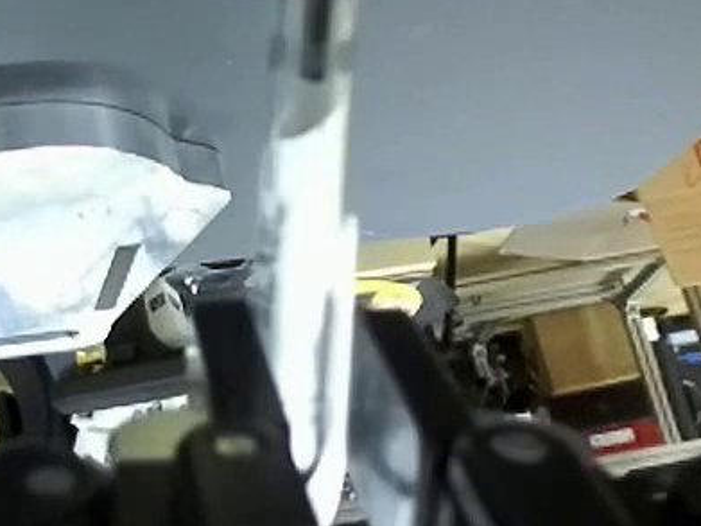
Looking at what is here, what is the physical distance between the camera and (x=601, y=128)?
64.8 cm

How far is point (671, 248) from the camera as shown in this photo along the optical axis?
243.4cm

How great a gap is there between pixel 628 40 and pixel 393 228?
0.665 feet

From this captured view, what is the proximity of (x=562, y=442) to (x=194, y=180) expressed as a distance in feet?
1.376

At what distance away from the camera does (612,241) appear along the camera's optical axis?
11.559 ft

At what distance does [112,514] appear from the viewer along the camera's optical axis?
0.120m

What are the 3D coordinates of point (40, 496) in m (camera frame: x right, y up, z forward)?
(-0.027, -0.021, 0.115)

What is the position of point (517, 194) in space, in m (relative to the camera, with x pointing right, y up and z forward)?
(0.082, 0.035, 0.713)

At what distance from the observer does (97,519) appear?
0.384ft

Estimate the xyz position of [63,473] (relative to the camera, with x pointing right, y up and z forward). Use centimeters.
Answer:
(-2.6, -1.9, 11.8)

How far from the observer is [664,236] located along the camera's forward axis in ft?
8.014

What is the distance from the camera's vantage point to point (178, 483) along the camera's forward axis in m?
0.126

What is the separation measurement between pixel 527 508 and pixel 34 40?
355mm

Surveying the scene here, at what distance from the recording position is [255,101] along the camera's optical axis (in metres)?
0.531

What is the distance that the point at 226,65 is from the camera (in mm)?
494

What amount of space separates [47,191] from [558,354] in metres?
3.949

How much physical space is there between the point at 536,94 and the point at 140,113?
6.96 inches
